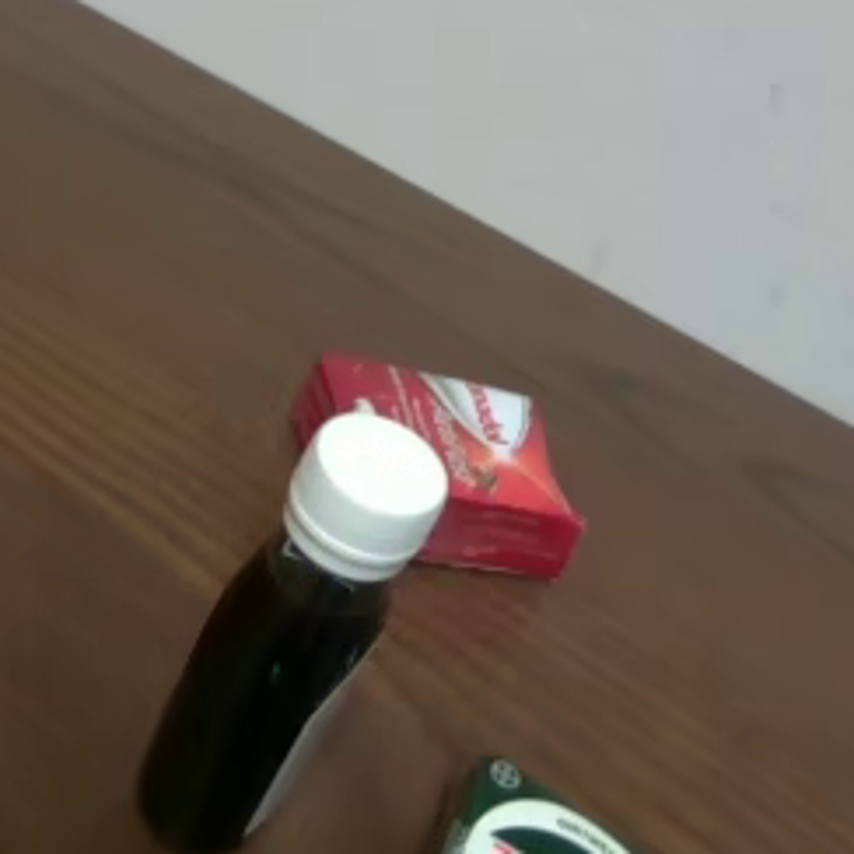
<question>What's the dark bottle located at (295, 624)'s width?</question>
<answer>About 0.031 meters.</answer>
